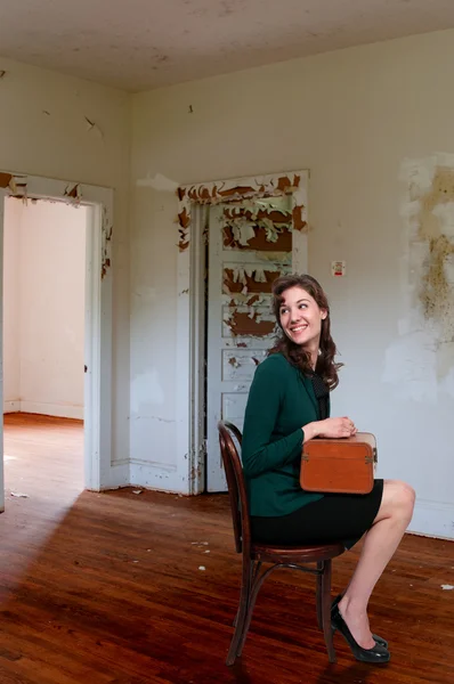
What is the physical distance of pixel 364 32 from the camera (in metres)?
4.53

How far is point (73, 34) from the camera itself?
4664 mm

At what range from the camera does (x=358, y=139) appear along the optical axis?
15.6ft

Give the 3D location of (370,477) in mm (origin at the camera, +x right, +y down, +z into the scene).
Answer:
(454, 428, 2525)

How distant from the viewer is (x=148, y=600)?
3455 millimetres

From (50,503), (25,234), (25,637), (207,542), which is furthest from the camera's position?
(25,234)

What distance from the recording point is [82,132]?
5.48 m

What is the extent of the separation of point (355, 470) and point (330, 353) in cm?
46

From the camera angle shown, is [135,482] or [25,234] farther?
[25,234]

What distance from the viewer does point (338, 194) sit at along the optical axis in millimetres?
4832

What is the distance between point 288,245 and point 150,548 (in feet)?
8.04

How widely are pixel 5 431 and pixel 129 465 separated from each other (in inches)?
116

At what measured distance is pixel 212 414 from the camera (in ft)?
18.4

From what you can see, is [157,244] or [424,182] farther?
[157,244]

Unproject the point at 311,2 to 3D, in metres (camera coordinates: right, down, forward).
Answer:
(0.44, -1.76, 4.14)

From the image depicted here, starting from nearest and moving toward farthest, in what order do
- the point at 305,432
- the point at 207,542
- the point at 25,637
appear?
the point at 305,432
the point at 25,637
the point at 207,542

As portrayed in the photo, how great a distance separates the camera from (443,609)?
3379mm

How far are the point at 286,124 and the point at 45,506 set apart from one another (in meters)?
2.89

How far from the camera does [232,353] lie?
5.62m

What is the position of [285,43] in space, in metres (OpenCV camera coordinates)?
(0.35, -1.78, 4.75)

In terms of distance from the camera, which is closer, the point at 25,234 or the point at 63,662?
the point at 63,662

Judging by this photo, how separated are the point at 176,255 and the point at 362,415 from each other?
177 centimetres

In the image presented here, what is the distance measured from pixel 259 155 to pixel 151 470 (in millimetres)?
2321
